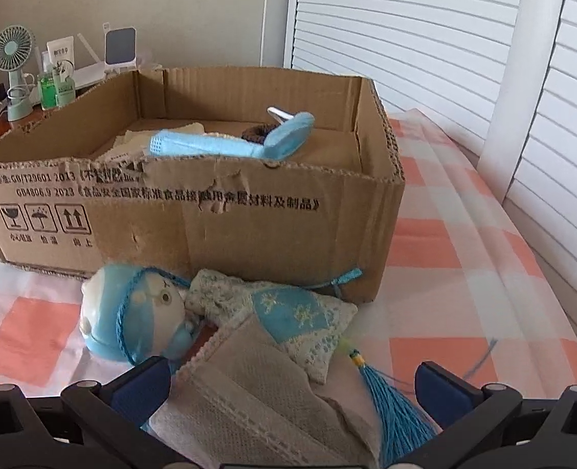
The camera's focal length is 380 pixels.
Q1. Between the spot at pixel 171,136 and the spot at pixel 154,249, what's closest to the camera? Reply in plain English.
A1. Between the spot at pixel 171,136 and the spot at pixel 154,249, the lens is nearest to the spot at pixel 154,249.

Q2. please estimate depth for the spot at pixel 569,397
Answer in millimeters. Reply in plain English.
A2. The depth of the spot at pixel 569,397 is 68 mm.

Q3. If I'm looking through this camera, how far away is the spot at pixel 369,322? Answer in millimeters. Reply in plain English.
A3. Along the camera's viewing axis, the spot at pixel 369,322 is 190 mm out.

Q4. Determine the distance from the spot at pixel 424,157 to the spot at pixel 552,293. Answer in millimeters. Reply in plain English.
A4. The straight-line distance between the spot at pixel 424,157 and the spot at pixel 552,293 is 198 mm.

